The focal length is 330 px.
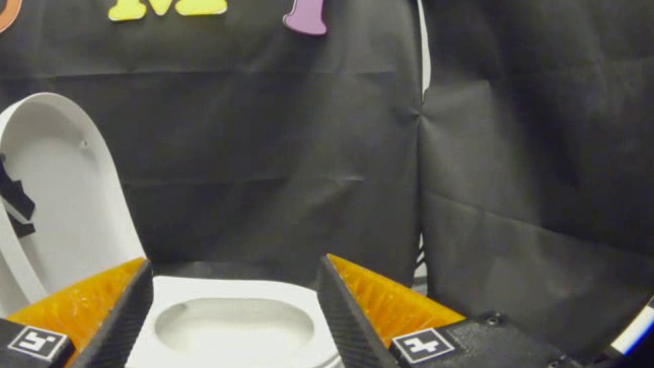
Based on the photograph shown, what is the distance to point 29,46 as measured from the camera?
0.501m

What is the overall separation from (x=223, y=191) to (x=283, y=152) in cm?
18.9

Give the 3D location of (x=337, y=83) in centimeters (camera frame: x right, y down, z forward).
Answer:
(3.5, -29.9, 82.8)

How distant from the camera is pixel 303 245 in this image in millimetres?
895

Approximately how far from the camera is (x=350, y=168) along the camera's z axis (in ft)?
2.902

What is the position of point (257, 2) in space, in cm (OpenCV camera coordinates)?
(-15.4, -52.1, 68.9)

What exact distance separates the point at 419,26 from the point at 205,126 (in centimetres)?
68.1

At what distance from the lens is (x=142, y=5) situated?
588mm

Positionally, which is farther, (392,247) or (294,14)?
(392,247)

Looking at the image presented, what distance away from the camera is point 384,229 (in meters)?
0.946

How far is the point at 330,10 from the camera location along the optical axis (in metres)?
0.782

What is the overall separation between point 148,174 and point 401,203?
27.26 inches

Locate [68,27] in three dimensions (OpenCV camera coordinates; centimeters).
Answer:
(-63.4, -44.1, 53.5)

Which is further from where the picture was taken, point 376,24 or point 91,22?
point 376,24

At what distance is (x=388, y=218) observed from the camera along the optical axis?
0.941m

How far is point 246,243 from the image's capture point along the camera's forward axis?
851mm

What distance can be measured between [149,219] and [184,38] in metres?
0.541

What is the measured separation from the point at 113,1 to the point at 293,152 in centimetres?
66.4

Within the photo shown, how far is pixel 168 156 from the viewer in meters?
0.725

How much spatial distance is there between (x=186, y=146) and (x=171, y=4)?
42.0 centimetres
